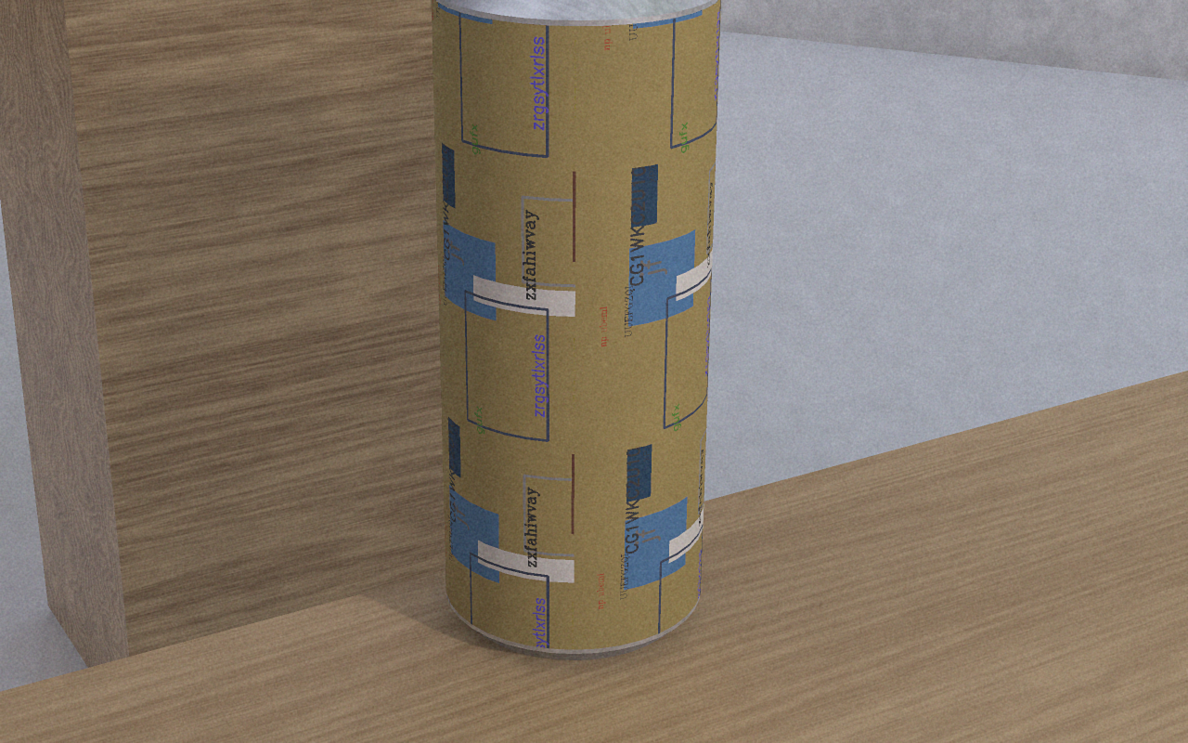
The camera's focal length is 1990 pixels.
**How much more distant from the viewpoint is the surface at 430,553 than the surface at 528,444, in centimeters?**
131.6 centimetres.

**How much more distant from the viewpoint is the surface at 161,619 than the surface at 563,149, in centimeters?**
122.9 centimetres.

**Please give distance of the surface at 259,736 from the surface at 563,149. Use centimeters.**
12.3 centimetres.

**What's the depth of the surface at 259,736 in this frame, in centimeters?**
37.1 centimetres.

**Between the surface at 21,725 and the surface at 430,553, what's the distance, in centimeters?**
131.9 centimetres.

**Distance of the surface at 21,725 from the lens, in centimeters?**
37.4 centimetres.

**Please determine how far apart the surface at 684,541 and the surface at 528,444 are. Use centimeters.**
4.2 centimetres.

